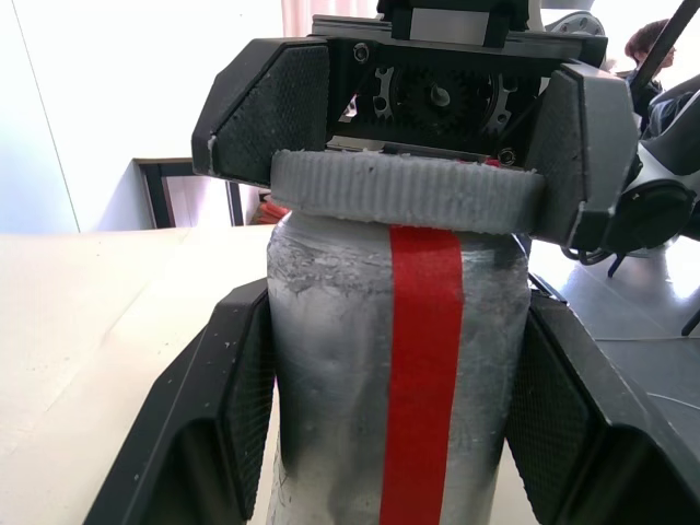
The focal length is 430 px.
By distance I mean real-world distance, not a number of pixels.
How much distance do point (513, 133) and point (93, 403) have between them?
349 millimetres

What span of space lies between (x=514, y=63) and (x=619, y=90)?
0.05 meters

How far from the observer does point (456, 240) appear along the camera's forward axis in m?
0.06

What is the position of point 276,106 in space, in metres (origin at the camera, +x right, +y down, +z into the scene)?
(-0.013, -0.028, 0.076)

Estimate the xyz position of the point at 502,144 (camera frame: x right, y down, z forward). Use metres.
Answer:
(0.044, -0.034, 0.124)

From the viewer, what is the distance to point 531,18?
12.0 cm

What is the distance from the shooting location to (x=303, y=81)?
9.0 cm

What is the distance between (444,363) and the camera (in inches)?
2.57

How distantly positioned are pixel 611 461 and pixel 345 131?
0.11 meters

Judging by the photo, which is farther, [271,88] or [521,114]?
[521,114]

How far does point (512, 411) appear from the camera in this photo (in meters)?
0.08

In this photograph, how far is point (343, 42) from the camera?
0.12m

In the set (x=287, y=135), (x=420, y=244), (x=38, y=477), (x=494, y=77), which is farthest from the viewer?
(x=38, y=477)

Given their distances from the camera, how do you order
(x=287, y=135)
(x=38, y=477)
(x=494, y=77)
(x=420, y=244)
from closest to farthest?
(x=420, y=244) < (x=287, y=135) < (x=494, y=77) < (x=38, y=477)

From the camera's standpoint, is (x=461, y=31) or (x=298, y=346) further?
(x=461, y=31)

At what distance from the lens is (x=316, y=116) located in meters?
0.11

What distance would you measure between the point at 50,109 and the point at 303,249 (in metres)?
1.05

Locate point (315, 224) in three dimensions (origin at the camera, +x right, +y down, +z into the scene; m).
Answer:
(-0.005, -0.006, 0.067)

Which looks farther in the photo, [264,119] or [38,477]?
[38,477]

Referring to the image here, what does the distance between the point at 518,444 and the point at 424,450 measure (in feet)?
0.06

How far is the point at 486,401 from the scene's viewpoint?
0.230 feet

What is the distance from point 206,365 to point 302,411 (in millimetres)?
19

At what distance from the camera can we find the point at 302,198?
6.6 cm
